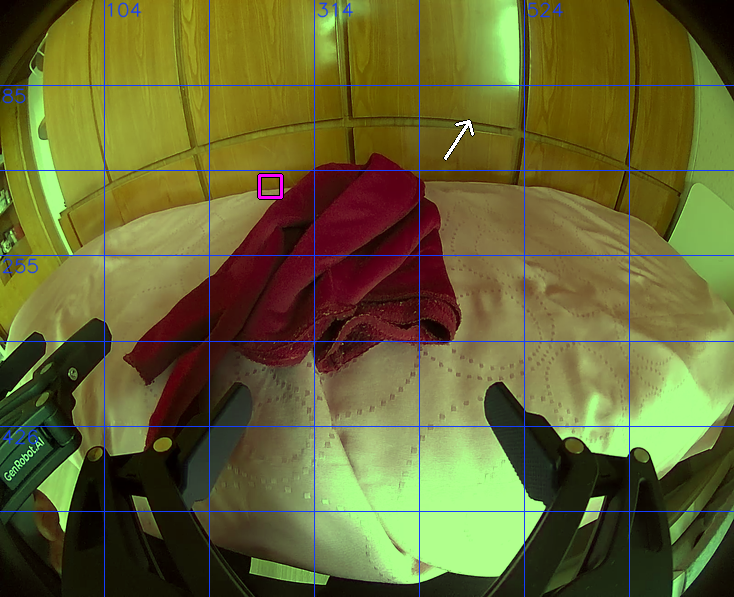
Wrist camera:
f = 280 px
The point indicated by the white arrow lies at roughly 0.521 m from the camera.
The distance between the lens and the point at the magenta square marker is 0.665 m.
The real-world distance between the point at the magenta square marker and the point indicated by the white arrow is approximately 0.527 m.
